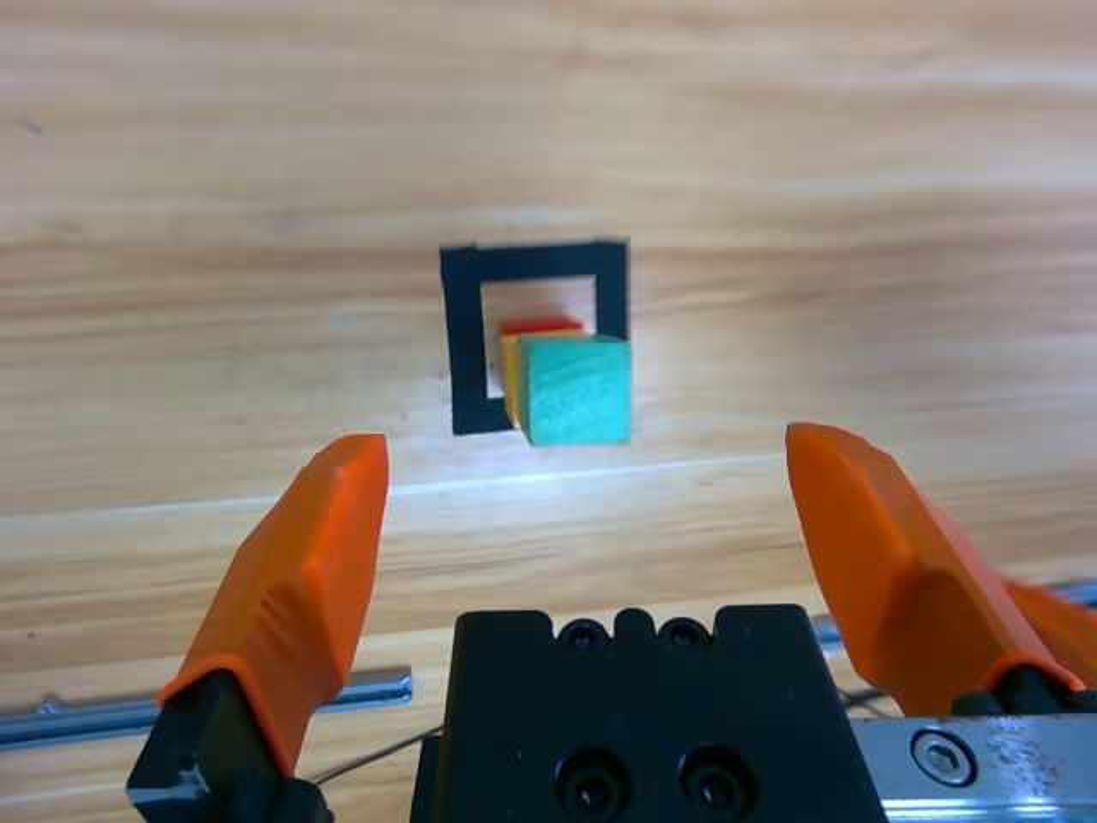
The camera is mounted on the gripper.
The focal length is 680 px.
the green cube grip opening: 1.7 inches.
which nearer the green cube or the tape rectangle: The green cube.
